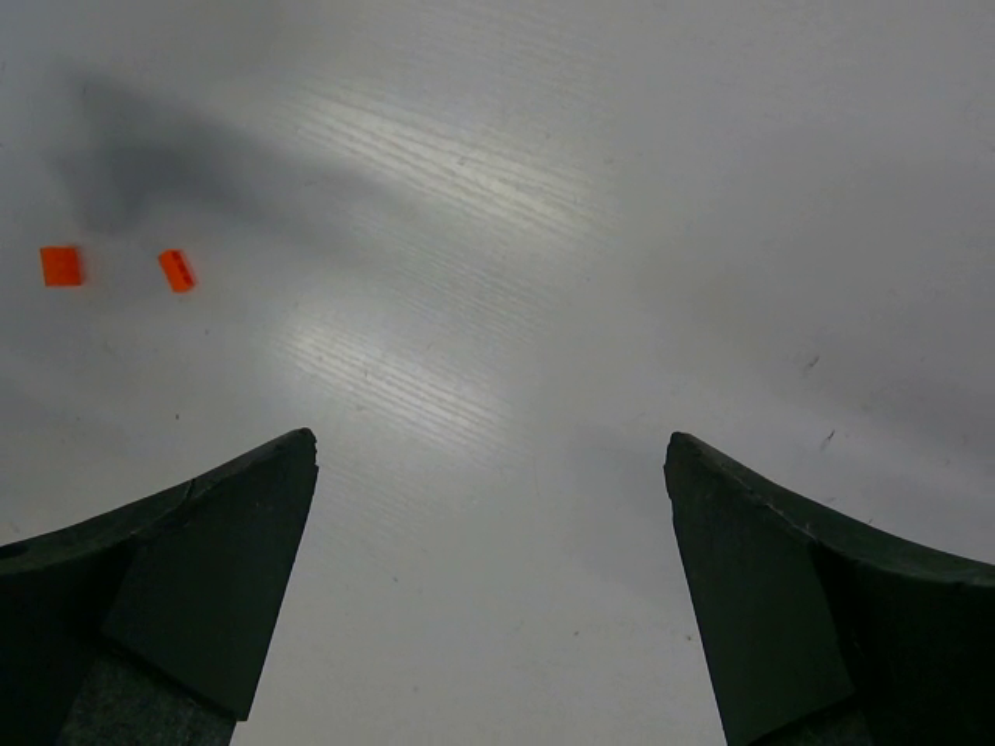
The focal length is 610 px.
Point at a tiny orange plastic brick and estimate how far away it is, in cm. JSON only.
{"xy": [174, 263], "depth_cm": 35.6}
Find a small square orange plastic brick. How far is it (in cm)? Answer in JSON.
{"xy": [59, 260], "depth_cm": 37.1}
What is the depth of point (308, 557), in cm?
36.4
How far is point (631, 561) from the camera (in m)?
0.315
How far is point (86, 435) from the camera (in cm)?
39.7
